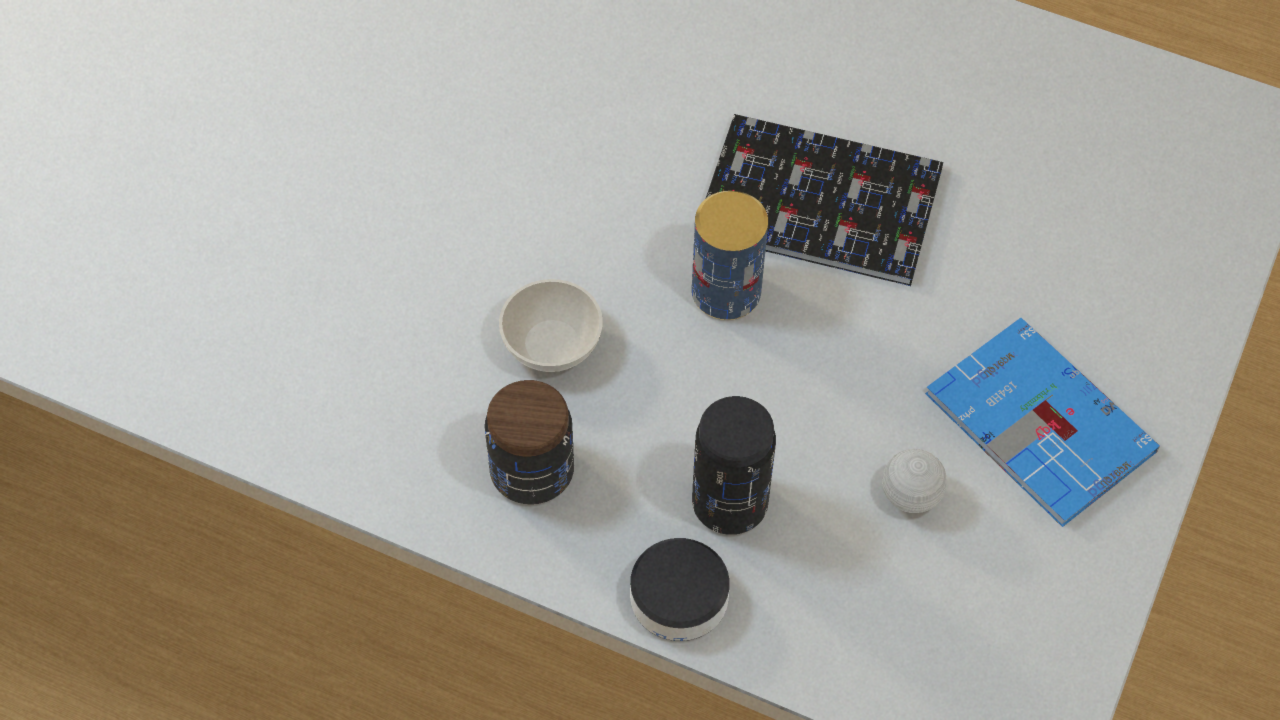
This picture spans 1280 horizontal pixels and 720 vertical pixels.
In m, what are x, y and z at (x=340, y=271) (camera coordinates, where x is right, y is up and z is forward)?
(-0.285, 0.084, 1.976)

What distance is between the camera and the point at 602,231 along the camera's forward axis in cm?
200.2

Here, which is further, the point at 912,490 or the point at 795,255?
the point at 795,255

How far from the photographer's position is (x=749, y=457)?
1716 mm

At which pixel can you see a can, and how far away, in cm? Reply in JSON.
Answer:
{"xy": [679, 589], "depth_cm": 176.2}

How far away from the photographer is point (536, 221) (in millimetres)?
2008

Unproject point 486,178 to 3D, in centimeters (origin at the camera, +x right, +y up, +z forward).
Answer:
(-15.1, 17.8, 203.5)

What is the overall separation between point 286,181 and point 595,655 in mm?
761

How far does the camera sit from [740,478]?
173.6 cm

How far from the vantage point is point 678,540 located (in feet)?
5.863

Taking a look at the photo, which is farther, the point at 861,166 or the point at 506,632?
the point at 506,632

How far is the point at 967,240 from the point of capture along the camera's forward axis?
199.9cm

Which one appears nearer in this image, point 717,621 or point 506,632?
point 717,621

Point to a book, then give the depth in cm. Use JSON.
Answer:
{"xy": [1042, 421], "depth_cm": 187.8}

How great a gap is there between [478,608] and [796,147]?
78.5 cm

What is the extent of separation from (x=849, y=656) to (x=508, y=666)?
0.798 meters

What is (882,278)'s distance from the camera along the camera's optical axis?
6.475 ft

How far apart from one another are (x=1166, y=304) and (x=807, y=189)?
1.175 feet

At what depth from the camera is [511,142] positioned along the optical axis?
2.059m
